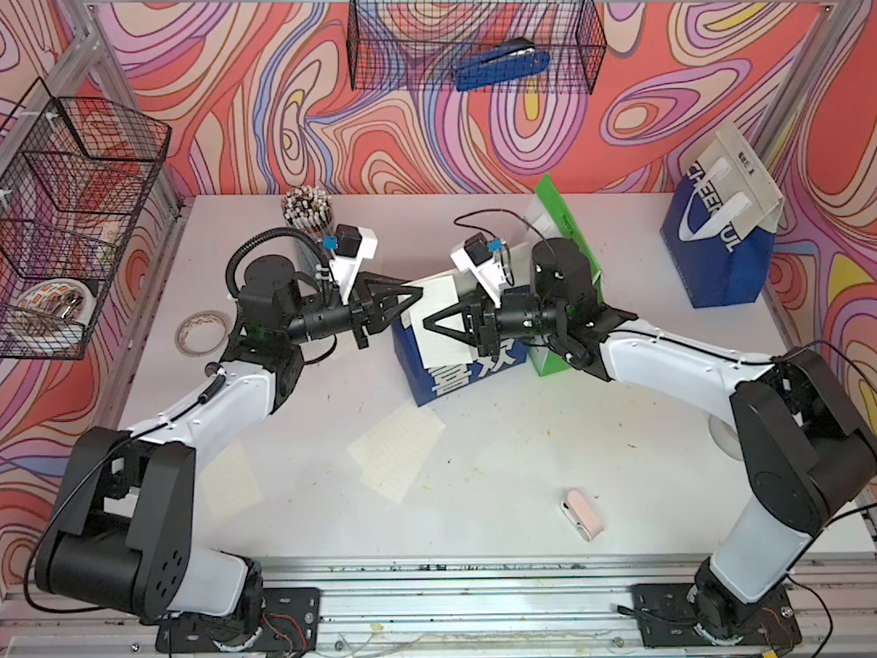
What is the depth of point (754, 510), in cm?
54.9
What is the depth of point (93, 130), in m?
0.984
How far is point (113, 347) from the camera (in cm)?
104.9
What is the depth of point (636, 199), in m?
1.243
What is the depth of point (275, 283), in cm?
65.6
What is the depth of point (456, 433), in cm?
91.0
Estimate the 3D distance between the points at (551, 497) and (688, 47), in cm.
78.0
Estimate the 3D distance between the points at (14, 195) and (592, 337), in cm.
73.9
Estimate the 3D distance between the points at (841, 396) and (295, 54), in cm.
90.6
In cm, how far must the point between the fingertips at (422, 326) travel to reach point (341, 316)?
12.5
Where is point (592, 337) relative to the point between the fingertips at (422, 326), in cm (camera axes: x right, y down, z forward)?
19.3, -0.3, -12.9
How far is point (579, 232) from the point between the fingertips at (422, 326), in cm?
25.5
